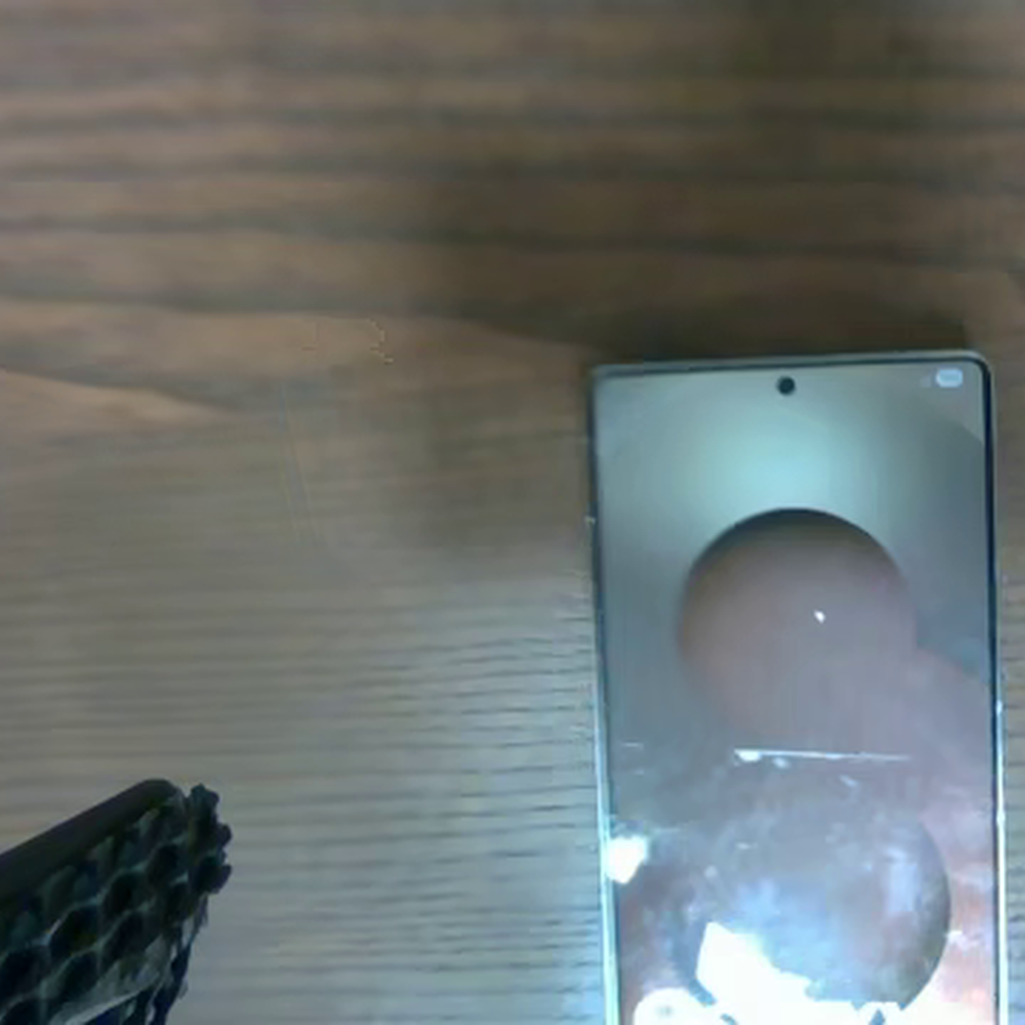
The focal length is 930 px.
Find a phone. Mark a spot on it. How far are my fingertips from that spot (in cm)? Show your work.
Where the fingertips would meet: pixel (641, 840), depth ≈ 9.5 cm
Phone: pixel (792, 471), depth ≈ 17.4 cm
Ahead = object depth - fingertip depth = 17.4 - 9.5 = 7.9 cm
Right of the fingertips ≈ 2.8 cm
Down from the fingertips ≈ -4.2 cm
Total distance = √(ahead² + right² + down²) = √(7.9² + 2.8² + (-4.2)²) = 9.4 cm
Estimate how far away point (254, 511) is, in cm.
19.0
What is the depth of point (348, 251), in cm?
18.7
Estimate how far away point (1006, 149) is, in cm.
18.1
